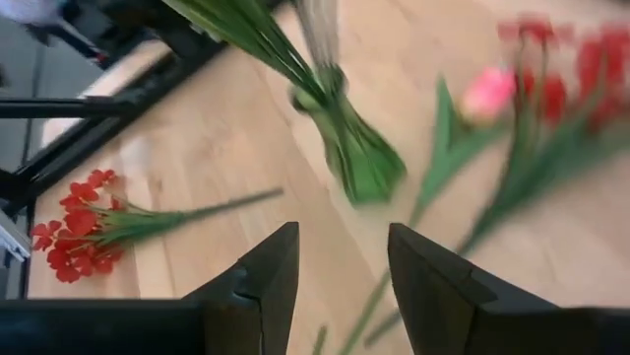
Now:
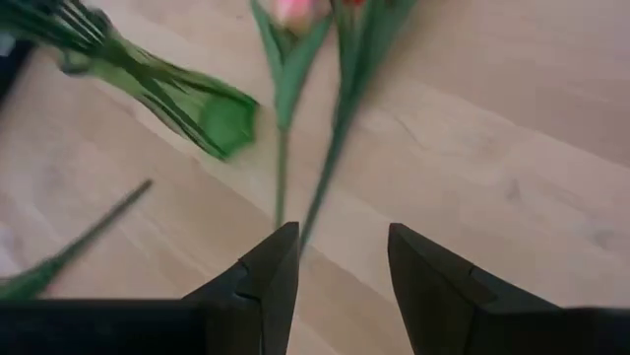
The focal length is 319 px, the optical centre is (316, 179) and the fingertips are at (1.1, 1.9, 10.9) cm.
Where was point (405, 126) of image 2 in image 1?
[548, 260]
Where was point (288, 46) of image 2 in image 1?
[459, 134]
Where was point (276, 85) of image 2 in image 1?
[430, 162]
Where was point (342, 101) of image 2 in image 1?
[491, 206]
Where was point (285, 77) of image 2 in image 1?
[444, 160]
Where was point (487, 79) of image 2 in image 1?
out of view
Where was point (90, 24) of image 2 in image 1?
[328, 76]
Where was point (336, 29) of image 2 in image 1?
[511, 136]
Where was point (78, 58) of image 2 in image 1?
[306, 99]
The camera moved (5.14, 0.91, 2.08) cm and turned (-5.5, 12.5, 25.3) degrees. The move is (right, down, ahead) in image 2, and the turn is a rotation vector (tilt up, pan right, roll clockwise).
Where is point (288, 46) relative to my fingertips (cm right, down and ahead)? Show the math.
In image 1: (459, 134)
Lens distortion: small
With the camera's turn undone = (459, 134) rotated by (5.5, -12.5, -25.3) degrees = (349, 66)
Parallax in x = 349 - 288 = 61 px
Pixels from centre = 349 - 316 = 33 px
Depth = (focal length * move right - pixels from centre * move ahead) / parallax = (319 * 5.14 - 33 * 2.08) / 61 = (1639.66 - 68.64) / 61 = 1571.02 / 61 = 25.8 cm
Right of the camera = (x - centre x) * depth / focal length = (288 - 316) * 25.8 / 319 = -2.3 cm
Down from the camera = (y - centre y) * depth / focal length = (46 - 179) * 25.8 / 319 = -10.8 cm
From the fingertips = (right, down, depth) - fingertips = (-2.3, -10.8, 25.8) - (1.1, 1.9, 10.9) = (-3.4, -12.7, 14.9) cm
Would closing now pinch that exact spot? no
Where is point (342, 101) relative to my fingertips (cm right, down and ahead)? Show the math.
In image 1: (491, 206)
Lens distortion: small
With the camera's turn undone = (491, 206) rotated by (5.5, -12.5, -25.3) degrees = (401, 118)
Parallax in x = 401 - 342 = 59 px
Pixels from centre = 401 - 316 = 85 px
Depth = (focal length * move right - pixels from centre * move ahead) / parallax = (319 * 5.14 - 85 * 2.08) / 59 = (1639.66 - 176.8) / 59 = 1462.86 / 59 = 24.8 cm
Right of the camera = (x - centre x) * depth / focal length = (342 - 316) * 24.8 / 319 = 2.0 cm
Down from the camera = (y - centre y) * depth / focal length = (101 - 179) * 24.8 / 319 = -6.1 cm
From the fingertips = (right, down, depth) - fingertips = (2.0, -6.1, 24.8) - (1.1, 1.9, 10.9) = (0.9, -8.0, 13.9) cm
Would closing now pinch that exact spot? no
